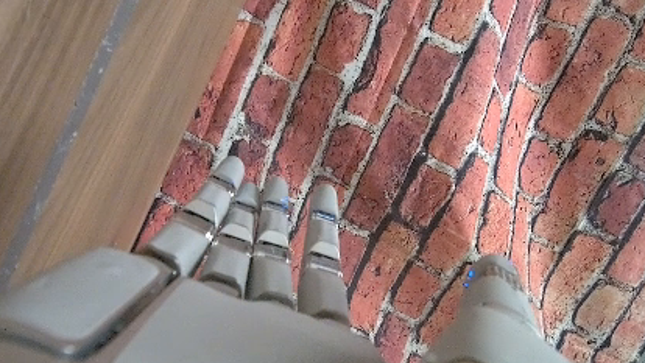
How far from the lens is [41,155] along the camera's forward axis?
0.214m

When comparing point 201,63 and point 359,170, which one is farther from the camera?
point 359,170

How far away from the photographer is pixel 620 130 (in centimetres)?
59.7

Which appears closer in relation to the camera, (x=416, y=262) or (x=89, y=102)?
(x=89, y=102)

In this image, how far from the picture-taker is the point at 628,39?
0.600 meters

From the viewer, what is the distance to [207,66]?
1.578 feet

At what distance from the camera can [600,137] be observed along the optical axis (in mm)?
606

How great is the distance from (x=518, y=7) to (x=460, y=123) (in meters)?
0.212

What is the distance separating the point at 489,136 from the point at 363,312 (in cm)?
33.2

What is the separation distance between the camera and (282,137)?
561mm

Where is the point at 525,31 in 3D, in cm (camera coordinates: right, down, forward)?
(33.3, -22.3, 62.3)

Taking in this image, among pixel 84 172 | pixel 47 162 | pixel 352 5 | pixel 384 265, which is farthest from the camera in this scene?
pixel 384 265

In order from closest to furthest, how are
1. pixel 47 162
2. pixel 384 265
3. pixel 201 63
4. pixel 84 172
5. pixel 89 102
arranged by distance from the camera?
pixel 47 162, pixel 89 102, pixel 84 172, pixel 201 63, pixel 384 265

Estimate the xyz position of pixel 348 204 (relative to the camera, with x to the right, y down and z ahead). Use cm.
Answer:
(4.0, 3.8, 57.3)

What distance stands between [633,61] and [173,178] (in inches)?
28.95

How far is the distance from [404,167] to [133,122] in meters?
0.373

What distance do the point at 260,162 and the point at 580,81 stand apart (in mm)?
538

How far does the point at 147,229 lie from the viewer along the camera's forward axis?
19.46 inches

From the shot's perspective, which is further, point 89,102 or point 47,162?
point 89,102

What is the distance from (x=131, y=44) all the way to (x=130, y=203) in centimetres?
19.3

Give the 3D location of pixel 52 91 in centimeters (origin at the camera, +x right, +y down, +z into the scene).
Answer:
(-16.2, -4.9, 20.4)

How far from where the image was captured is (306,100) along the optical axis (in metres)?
0.549

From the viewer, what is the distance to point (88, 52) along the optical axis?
22.4cm
